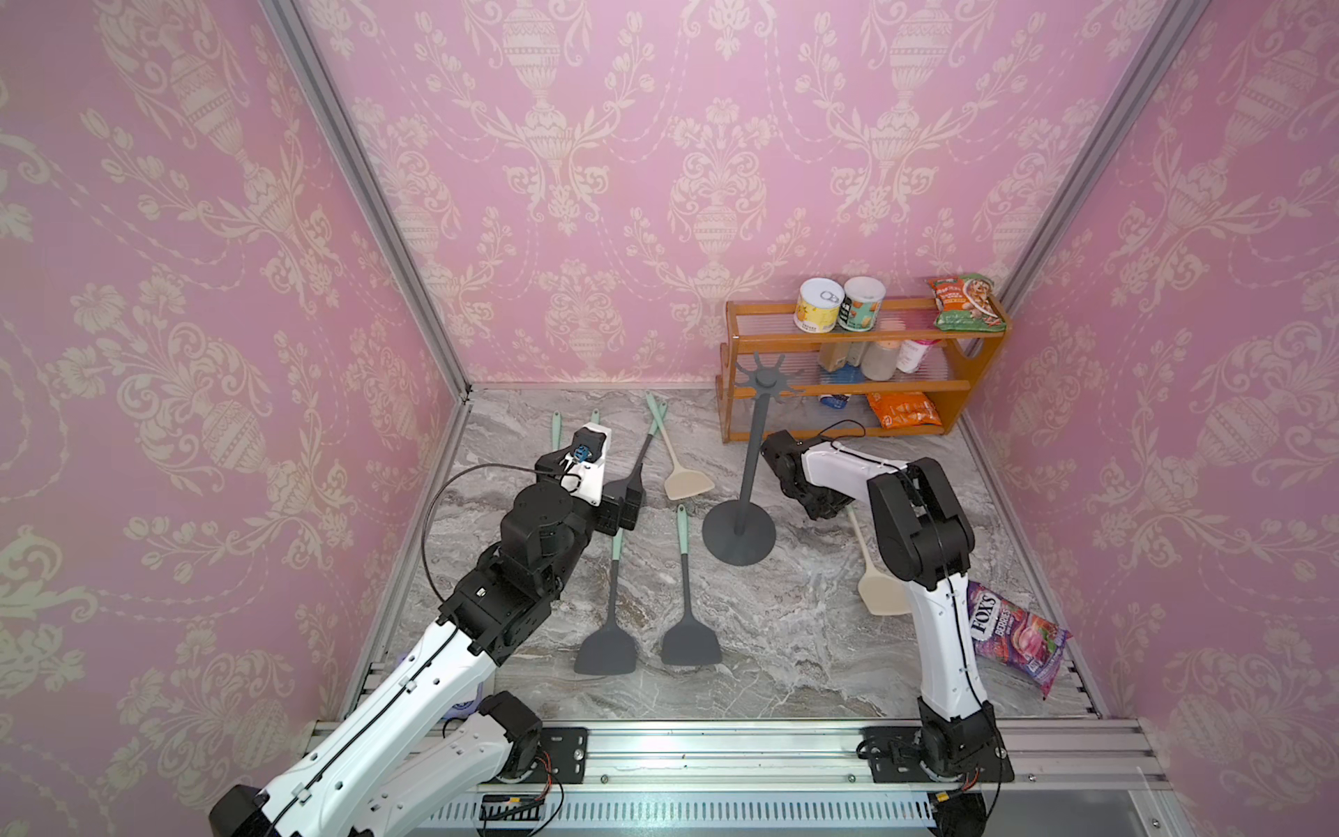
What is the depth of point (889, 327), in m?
0.96
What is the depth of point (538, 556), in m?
0.51
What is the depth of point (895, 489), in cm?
60.8
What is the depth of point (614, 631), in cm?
86.9
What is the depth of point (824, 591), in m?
0.92
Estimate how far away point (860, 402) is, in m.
1.18
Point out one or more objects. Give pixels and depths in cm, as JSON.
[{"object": "mint grey ladle", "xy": [609, 649], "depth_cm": 85.5}, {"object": "mint grey solid spatula", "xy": [693, 642], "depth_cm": 83.5}, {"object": "white pink bottle", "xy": [913, 351], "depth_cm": 98.5}, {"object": "yellow pineapple can", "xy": [816, 311], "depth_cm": 87.7}, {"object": "pink lid white jar", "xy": [880, 360], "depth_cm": 101.0}]
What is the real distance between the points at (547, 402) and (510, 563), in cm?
72.1
